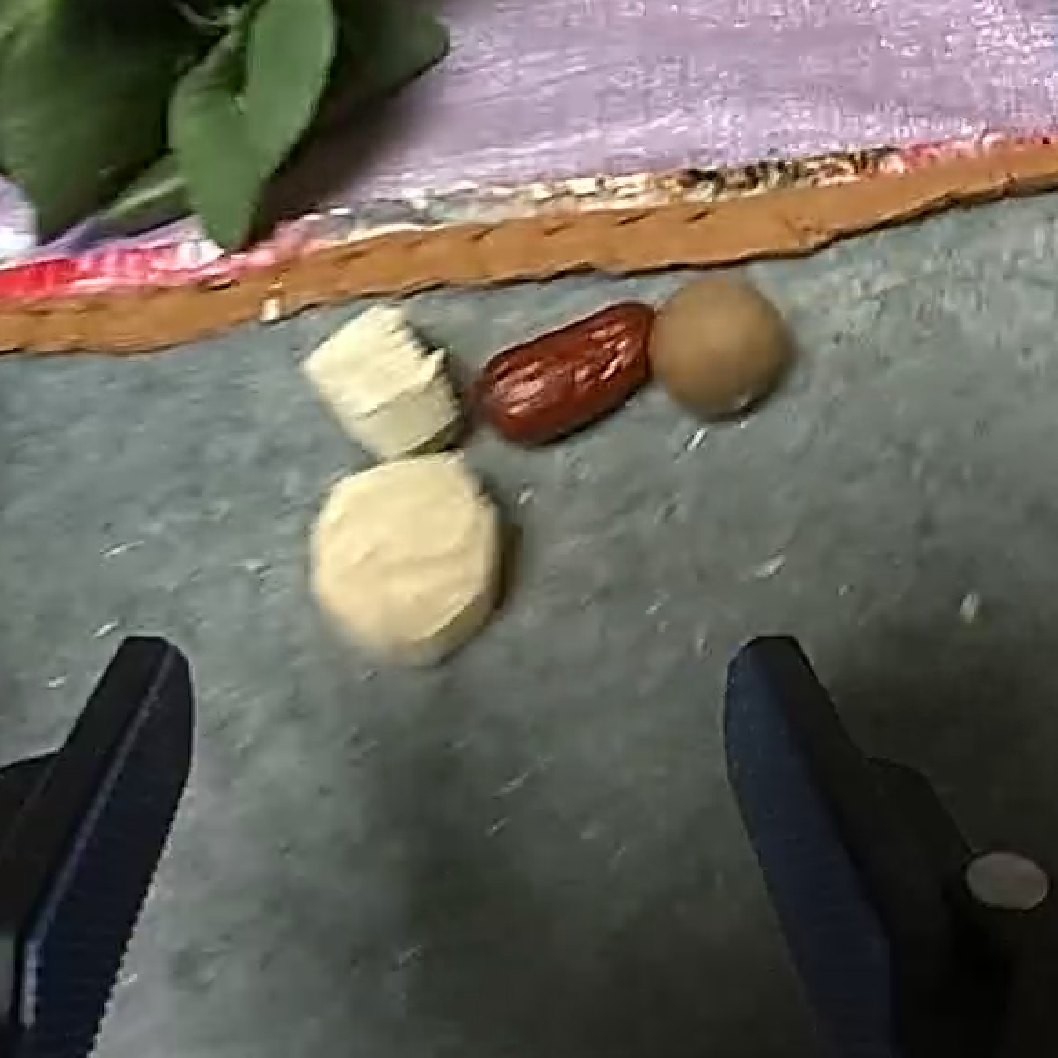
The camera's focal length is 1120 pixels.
Prompt: The red date is the destination. Which way should the purple flowered cloth seen at <831, 4> be pushed: left or right?
Response: left

Prompt: Does the brown round fruit seen at <716, 350> have a width above 4 cm? Yes or no?
Response: No.

Prompt: In the displayed image, does the brown round fruit seen at <716, 350> lie down or up relative to the purple flowered cloth seen at <831, 4>?
Response: down

